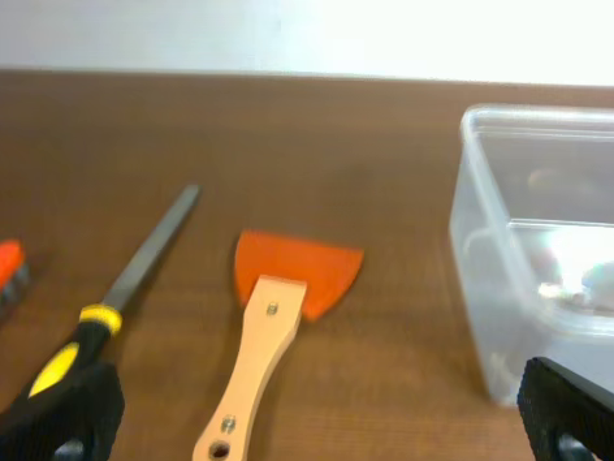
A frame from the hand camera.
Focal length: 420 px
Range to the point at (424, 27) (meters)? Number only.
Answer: 0.538
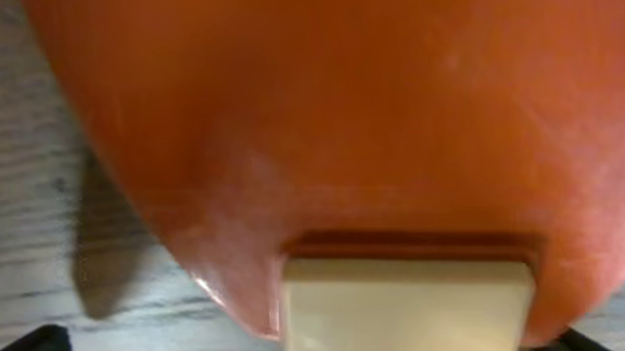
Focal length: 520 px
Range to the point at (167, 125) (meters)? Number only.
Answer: 0.064
